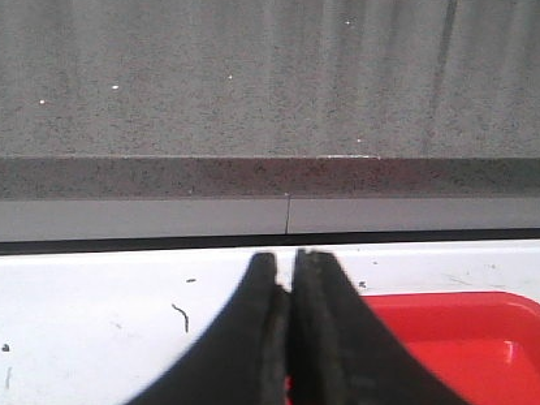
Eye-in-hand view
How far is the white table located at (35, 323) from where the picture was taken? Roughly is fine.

Roughly 50 centimetres

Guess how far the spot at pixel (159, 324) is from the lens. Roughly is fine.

Roughly 51 centimetres

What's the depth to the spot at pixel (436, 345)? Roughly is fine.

Roughly 50 centimetres

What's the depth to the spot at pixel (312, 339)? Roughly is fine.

Roughly 9 centimetres

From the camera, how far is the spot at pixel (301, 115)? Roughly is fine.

Roughly 64 centimetres

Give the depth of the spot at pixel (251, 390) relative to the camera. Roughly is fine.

Roughly 7 centimetres

